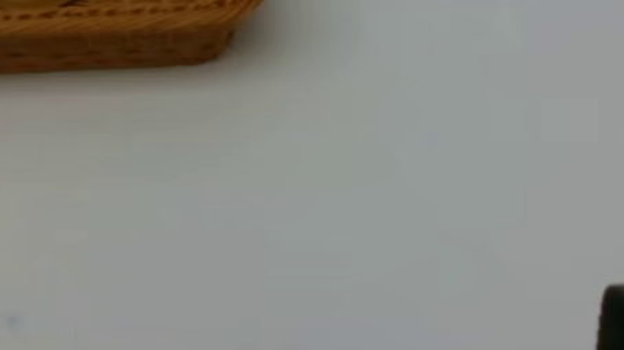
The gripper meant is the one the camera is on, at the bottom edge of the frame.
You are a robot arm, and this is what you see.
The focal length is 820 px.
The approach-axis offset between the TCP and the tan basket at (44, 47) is fifteen inches.
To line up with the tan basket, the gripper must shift left.
